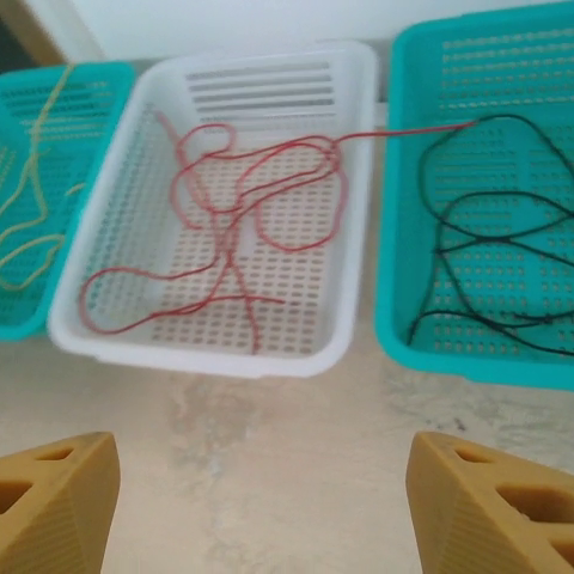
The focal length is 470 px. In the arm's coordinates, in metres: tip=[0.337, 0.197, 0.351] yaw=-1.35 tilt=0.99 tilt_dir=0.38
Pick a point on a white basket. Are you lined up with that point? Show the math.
White basket: pixel (353, 299)
Going straight down, the gripper lands at: (366, 522)
Gap right in the image: about 0.012 m (as if seen from straight overhead; perspective puts the point's pixel left of the landing spot)
Gap up in the image: about 0.144 m
Image right, in the arm's axes = (cos(yaw), sin(yaw)) = (cos(-1.35), sin(-1.35)) = (0.219, -0.976)
Image up, in the arm's axes = (-sin(yaw), cos(yaw)) = (0.976, 0.219)
Move = gap right * image right + gap up * image up = 0.012 * (0.219, -0.976) + 0.144 * (0.976, 0.219) = (0.143, 0.020) m
Goal = tip + move = (0.337, 0.197) + (0.143, 0.020) = (0.480, 0.217) m
Distance to move = sqrt(0.143^2 + 0.020^2) = 0.144 m
Lined up (within 0.02 m)? 0.144 >= 0.02, so no
